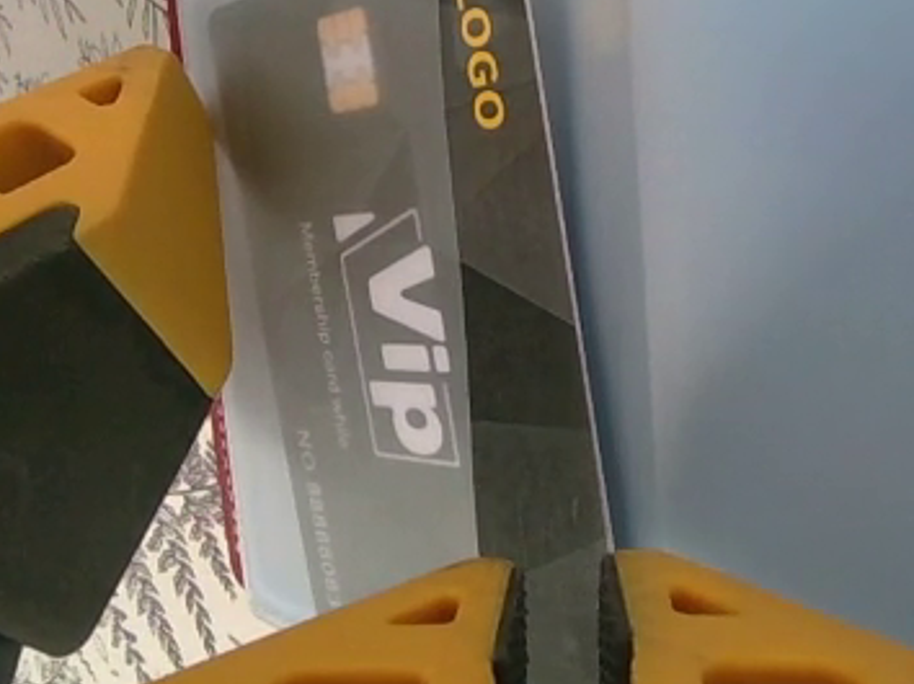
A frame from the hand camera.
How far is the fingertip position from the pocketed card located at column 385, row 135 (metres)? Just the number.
0.053

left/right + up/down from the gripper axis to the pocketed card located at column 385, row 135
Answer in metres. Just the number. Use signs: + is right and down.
(-0.020, -0.032)

